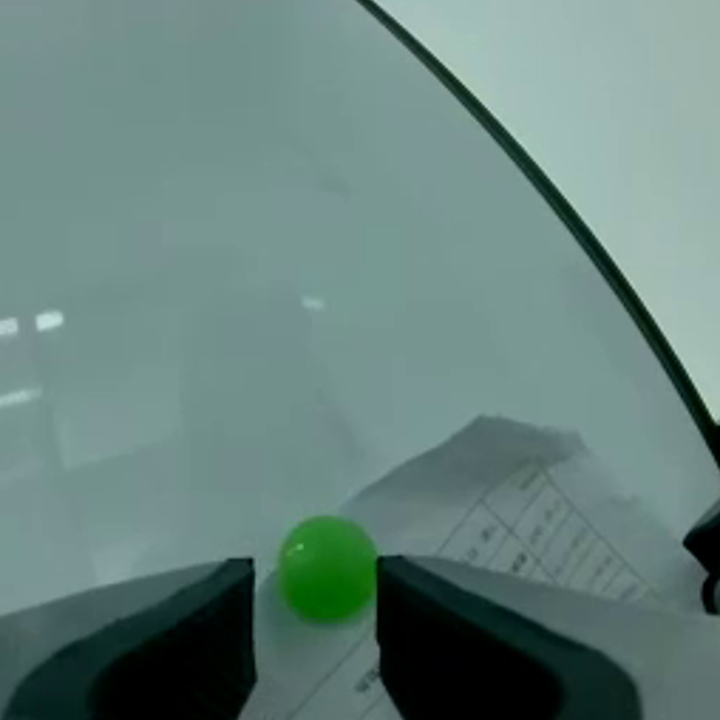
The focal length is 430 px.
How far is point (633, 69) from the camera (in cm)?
23.9
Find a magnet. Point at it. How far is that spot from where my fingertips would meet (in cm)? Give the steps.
Where the fingertips would meet: pixel (345, 551), depth ≈ 11.0 cm
Magnet: pixel (321, 571), depth ≈ 11.2 cm
Ahead = object depth − fingertip depth = 11.2 − 11.0 = 0.2 cm
Right of the fingertips ≈ -0.6 cm
Down from the fingertips ≈ 0.7 cm
Total distance = √(ahead² + right² + down²) = √(0.2² + (-0.6)² + 0.7²) = 0.9 cm
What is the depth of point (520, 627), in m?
0.062
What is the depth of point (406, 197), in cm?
21.8
